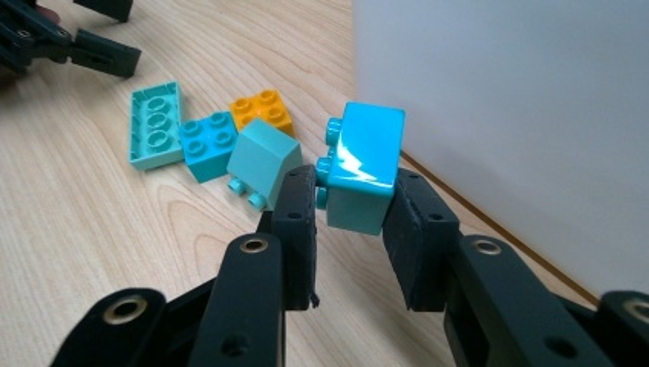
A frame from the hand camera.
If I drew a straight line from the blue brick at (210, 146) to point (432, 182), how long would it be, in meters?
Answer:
0.127 m
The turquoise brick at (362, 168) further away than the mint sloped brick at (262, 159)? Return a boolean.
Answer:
False
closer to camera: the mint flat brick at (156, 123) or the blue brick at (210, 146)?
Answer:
The blue brick
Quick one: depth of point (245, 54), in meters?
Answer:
0.262 m
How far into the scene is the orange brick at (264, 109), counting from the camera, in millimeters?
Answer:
199 mm
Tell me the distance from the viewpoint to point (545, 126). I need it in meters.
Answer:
0.106 m
